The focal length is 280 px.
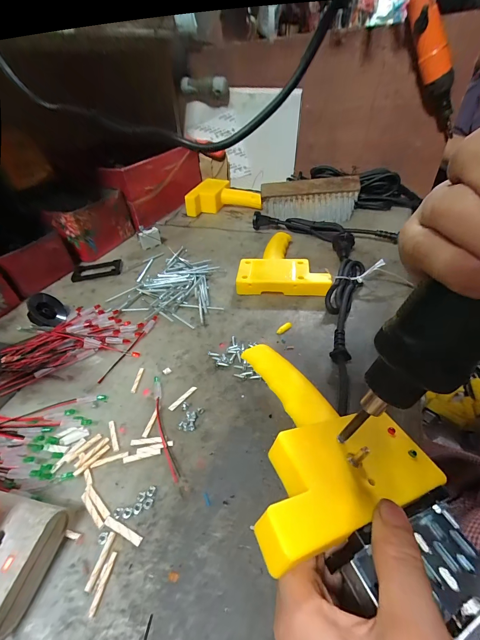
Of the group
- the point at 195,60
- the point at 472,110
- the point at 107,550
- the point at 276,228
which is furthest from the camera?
the point at 472,110

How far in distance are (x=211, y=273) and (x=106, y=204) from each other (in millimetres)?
242

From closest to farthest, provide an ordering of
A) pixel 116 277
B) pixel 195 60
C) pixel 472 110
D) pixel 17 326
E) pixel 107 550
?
pixel 107 550 < pixel 17 326 < pixel 116 277 < pixel 195 60 < pixel 472 110

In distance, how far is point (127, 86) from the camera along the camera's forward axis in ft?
1.966

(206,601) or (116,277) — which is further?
(116,277)

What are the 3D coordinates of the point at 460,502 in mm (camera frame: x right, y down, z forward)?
(261, 216, 334)

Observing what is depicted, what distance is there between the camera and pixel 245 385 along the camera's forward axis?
11.09 inches

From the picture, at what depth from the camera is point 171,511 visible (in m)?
0.205

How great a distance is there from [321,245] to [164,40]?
0.475 meters

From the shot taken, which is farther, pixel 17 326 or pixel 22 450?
pixel 17 326

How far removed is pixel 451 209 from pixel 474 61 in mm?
632

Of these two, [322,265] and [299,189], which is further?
[299,189]

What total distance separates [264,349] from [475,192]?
19.1cm

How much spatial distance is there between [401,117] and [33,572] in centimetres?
81.0

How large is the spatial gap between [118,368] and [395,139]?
705 mm

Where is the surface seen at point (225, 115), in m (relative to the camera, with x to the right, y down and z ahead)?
(-0.033, -0.458, 0.631)

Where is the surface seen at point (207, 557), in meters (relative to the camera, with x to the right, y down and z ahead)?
(-0.021, 0.155, 0.185)

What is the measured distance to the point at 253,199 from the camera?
61.7 cm

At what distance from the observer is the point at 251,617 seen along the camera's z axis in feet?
0.534

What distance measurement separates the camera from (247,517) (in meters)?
0.199

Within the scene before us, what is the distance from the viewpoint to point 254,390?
277 millimetres

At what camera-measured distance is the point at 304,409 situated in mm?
218

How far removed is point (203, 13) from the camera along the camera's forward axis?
23.42 inches
